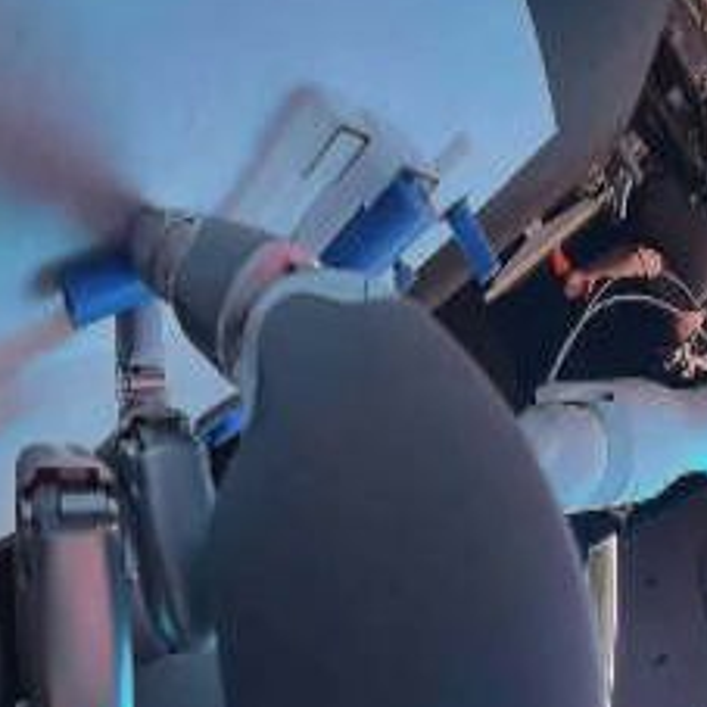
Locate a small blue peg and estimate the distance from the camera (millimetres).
(107,291), 102 mm
